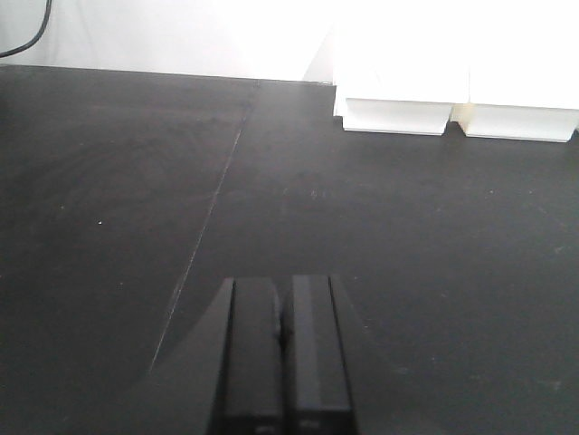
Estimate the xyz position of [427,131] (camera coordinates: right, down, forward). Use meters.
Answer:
(0.193, -0.086, 0.584)

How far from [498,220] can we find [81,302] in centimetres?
36.8

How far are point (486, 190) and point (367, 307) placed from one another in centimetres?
22.8

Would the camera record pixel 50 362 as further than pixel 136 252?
No

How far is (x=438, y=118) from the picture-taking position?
1.870 ft

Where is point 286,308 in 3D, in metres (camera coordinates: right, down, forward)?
(0.002, 0.025, 0.099)

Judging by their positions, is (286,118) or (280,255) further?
(286,118)

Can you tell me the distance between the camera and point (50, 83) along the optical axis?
70.1cm

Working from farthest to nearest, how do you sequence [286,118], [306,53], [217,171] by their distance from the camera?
[306,53]
[286,118]
[217,171]

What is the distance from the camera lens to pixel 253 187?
46.4 cm

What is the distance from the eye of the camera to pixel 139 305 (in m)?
0.320

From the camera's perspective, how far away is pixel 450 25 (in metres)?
0.678

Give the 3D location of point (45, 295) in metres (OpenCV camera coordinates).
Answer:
(-0.169, 0.071, 0.325)

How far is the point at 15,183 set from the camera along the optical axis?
45.2 centimetres

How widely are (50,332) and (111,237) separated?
0.102 meters

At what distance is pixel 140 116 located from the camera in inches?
23.98

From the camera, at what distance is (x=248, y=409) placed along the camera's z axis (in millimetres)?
73

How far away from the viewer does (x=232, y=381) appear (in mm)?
79

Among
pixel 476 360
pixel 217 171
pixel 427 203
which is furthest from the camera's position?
pixel 217 171

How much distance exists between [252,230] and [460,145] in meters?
0.314

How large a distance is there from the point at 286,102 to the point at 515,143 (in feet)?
1.034

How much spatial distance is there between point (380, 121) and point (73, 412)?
465 mm
